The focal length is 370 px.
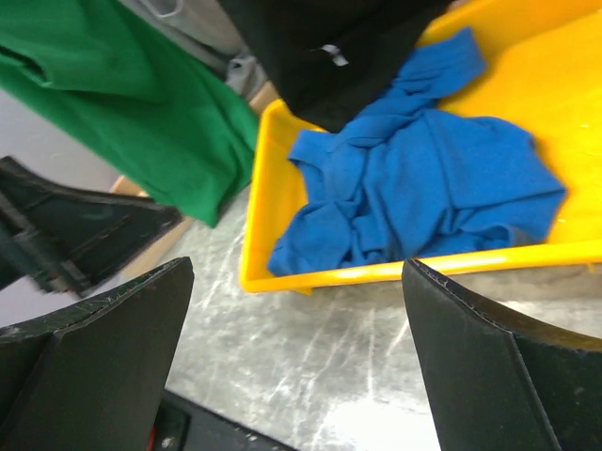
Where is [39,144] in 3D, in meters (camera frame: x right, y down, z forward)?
(-0.507, -0.149, 0.688)

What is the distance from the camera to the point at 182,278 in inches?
5.58

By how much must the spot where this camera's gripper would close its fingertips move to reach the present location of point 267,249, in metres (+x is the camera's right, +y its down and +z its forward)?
(-0.042, 0.012, 0.279)

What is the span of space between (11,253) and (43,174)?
0.592m

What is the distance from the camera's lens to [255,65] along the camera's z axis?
510 mm

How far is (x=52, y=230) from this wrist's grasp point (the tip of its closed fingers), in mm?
168

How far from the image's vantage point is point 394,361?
0.330 metres

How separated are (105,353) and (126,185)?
770 millimetres

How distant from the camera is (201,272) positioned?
0.563 meters

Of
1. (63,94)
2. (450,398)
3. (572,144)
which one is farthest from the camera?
(63,94)

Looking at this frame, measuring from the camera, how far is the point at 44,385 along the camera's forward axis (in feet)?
0.228

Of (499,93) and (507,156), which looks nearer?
(507,156)

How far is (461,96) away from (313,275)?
9.16 inches

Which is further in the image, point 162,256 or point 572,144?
point 162,256

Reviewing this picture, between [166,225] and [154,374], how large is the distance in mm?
165

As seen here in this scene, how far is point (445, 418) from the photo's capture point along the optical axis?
0.340ft

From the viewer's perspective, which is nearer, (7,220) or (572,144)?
(7,220)

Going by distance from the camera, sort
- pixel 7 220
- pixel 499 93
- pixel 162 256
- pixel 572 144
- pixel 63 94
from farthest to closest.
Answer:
pixel 162 256 → pixel 63 94 → pixel 499 93 → pixel 572 144 → pixel 7 220

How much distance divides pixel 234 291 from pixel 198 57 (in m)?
0.332

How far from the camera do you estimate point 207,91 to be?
1.730 ft

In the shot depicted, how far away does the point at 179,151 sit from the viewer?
516 millimetres

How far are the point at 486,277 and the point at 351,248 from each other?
0.118 meters

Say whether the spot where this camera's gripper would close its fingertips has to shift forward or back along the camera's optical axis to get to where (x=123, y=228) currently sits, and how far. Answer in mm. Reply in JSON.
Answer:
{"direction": "forward", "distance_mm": 99}

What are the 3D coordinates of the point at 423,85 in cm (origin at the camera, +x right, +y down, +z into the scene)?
(11.7, -14.1, 37.3)

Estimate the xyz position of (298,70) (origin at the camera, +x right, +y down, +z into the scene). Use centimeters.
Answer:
(-1.0, -14.7, 35.5)

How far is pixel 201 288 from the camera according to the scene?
0.549 meters

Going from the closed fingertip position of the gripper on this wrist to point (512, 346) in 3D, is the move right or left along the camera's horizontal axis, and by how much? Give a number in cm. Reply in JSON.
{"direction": "right", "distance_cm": 4.4}
